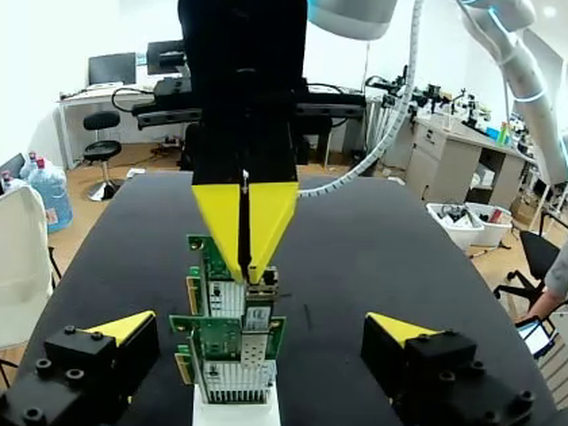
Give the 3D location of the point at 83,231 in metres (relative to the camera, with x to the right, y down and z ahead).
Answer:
(-1.317, 0.127, 1.537)

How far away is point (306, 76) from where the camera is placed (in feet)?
8.736

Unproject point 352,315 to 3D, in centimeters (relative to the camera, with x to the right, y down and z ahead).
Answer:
(8.9, 13.1, 34.1)

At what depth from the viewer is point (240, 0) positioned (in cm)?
11.3

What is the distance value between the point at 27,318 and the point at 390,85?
2.746 m

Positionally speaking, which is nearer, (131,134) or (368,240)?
(368,240)

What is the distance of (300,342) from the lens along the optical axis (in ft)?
0.988

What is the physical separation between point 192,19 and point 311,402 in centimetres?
32.3

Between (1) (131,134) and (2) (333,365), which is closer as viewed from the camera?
(2) (333,365)

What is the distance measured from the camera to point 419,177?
1.938 metres

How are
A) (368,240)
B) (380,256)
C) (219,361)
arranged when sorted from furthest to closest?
(368,240), (380,256), (219,361)

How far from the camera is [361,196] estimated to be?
2.042 ft

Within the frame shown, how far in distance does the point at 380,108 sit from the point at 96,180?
268.6cm

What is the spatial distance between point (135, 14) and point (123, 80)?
0.759m

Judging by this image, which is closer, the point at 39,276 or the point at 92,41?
the point at 39,276

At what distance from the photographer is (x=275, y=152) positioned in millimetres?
138

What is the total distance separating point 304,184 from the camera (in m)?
0.636

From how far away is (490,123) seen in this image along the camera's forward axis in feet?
7.792

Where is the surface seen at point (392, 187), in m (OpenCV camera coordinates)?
(0.277, -0.065, 0.685)

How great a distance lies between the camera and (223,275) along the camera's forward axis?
23.0 cm

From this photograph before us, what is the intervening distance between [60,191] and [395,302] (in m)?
1.940

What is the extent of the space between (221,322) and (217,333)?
0.010 m

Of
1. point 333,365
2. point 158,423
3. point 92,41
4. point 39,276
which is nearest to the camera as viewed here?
point 158,423
